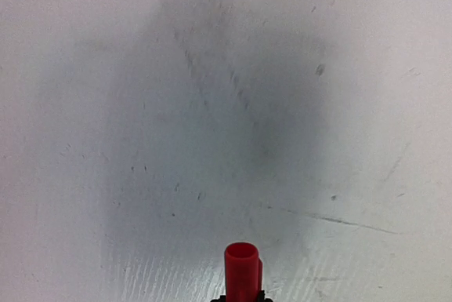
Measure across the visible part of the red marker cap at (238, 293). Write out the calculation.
Actual size: about 1.0 cm
Endpoints: (226, 293), (257, 293)
Apparent size = 257 - 226 = 31 px
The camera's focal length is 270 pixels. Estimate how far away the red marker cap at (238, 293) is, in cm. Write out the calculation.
Depth = focal length * actual size / apparent size = 270 * 1.0 / 31 = 8.7 cm
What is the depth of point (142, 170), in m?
0.131
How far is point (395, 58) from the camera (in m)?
0.138
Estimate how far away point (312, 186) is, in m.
0.140
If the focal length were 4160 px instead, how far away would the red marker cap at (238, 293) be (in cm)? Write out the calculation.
Depth = focal length * actual size / apparent size = 4160 * 1.0 / 31 = 134.2 cm
